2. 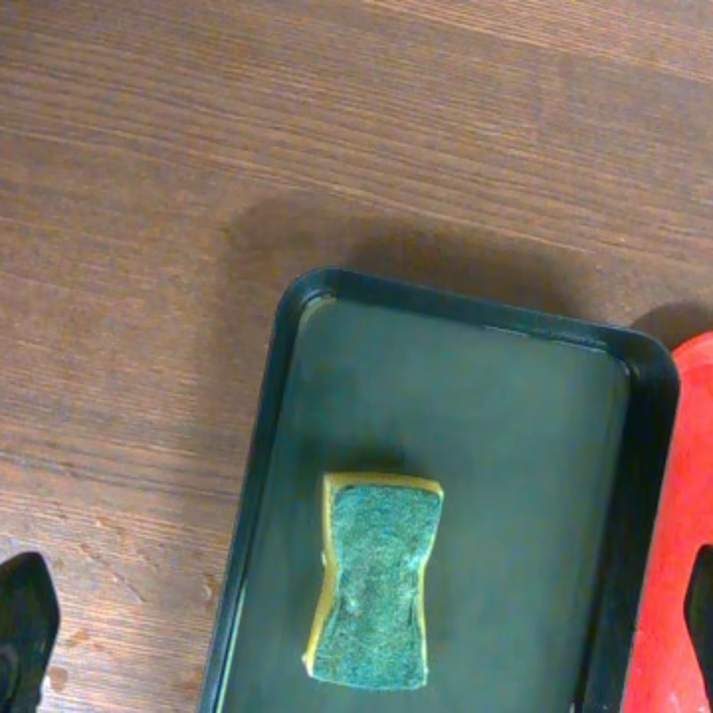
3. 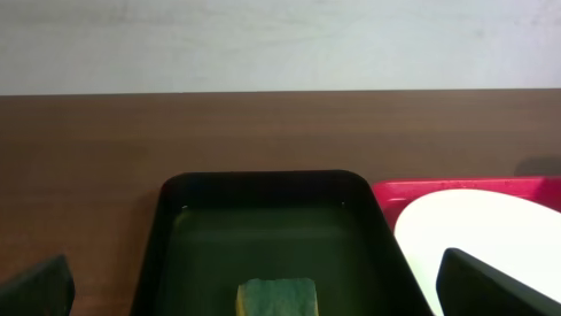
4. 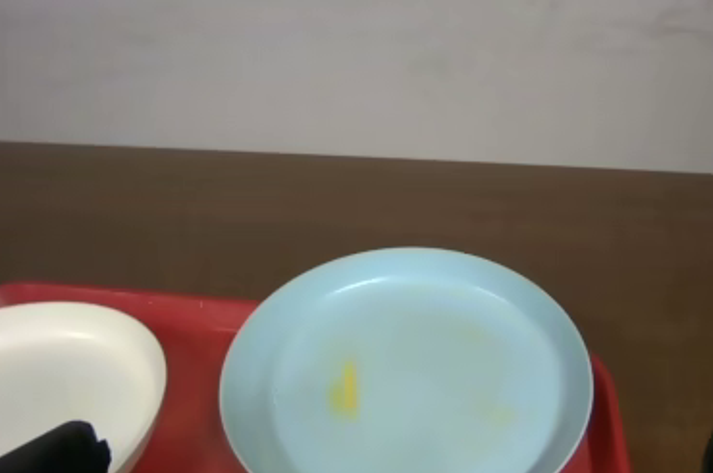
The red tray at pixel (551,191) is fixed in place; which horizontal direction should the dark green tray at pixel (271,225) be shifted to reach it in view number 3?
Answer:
Right.
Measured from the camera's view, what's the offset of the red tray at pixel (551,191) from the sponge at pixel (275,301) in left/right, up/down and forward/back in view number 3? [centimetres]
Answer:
Right by 29.6 cm, then up by 5.2 cm, then forward by 14.2 cm.
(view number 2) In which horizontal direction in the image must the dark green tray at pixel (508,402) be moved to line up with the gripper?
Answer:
Left.
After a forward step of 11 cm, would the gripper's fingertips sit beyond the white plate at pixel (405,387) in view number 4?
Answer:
No.
